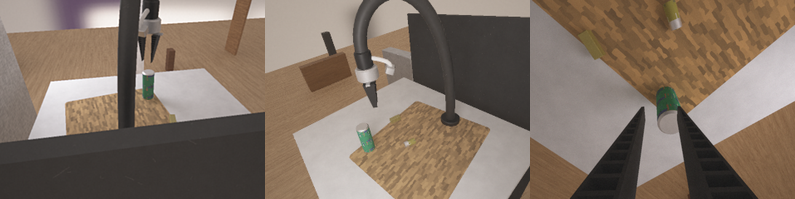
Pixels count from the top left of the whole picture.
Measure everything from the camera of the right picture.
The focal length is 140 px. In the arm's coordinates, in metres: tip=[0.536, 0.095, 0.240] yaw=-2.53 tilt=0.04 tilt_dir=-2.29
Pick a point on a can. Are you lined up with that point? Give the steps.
Can: at (667, 110)
Where the gripper would land: (656, 68)
Gap right in the picture ~ 0.015 m
Gap up in the picture ~ -0.046 m
Picture right, in the arm's axes = (cos(yaw), sin(yaw)) = (cos(-2.53), sin(-2.53)) = (-0.819, -0.574)
Picture up, in the arm's axes = (-sin(yaw), cos(yaw)) = (0.574, -0.819)
Move = gap right * picture right + gap up * picture up = 0.015 * (-0.819, -0.574) + (-0.046) * (0.574, -0.819) = (-0.039, 0.029) m
New position = tip + move = (0.536, 0.095) + (-0.039, 0.029) = (0.497, 0.124) m
Length of the move = sqrt((-0.039)**2 + 0.029**2) = 0.049 m
Lined up (within 0.02 m)? 0.049 >= 0.02, so no
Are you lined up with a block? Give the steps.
Block: at (591, 44)
Where the gripper would land: (656, 68)
Gap right in the picture ~ -0.133 m
Gap up in the picture ~ 0.059 m
Picture right, in the arm's axes = (cos(yaw), sin(yaw)) = (cos(-2.53), sin(-2.53)) = (-0.819, -0.574)
Picture up, in the arm's axes = (-sin(yaw), cos(yaw)) = (0.574, -0.819)
Move = gap right * picture right + gap up * picture up = -0.133 * (-0.819, -0.574) + 0.059 * (0.574, -0.819) = (0.143, 0.028) m
New position = tip + move = (0.536, 0.095) + (0.143, 0.028) = (0.679, 0.123) m
Length of the move = sqrt(0.143**2 + 0.028**2) = 0.146 m
Lined up (within 0.02 m)? 0.146 >= 0.02, so no
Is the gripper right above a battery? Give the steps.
Battery: at (672, 15)
Where the gripper would land: (656, 68)
Gap right in the picture ~ 0.035 m
Gap up in the picture ~ 0.110 m
Picture right, in the arm's axes = (cos(yaw), sin(yaw)) = (cos(-2.53), sin(-2.53)) = (-0.819, -0.574)
Picture up, in the arm's axes = (-sin(yaw), cos(yaw)) = (0.574, -0.819)
Move = gap right * picture right + gap up * picture up = 0.035 * (-0.819, -0.574) + 0.110 * (0.574, -0.819) = (0.034, -0.110) m
New position = tip + move = (0.536, 0.095) + (0.034, -0.110) = (0.570, -0.015) m
Length of the move = sqrt(0.034**2 + (-0.110)**2) = 0.115 m
Lined up (within 0.02 m)? 0.115 >= 0.02, so no
